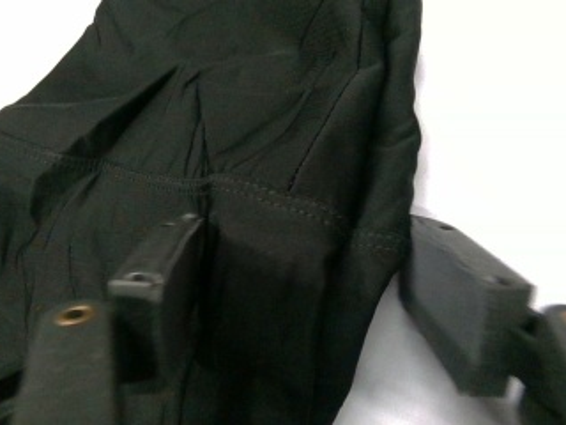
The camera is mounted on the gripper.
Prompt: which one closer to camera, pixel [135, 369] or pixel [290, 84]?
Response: Pixel [135, 369]

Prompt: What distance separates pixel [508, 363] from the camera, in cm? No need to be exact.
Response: 7 centimeters

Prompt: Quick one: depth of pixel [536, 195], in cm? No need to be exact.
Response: 11 centimeters

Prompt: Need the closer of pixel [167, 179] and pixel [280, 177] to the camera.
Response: Pixel [280, 177]

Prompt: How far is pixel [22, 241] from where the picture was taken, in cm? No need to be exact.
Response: 13 centimeters

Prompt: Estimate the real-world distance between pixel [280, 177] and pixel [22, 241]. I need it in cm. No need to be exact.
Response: 10 centimeters

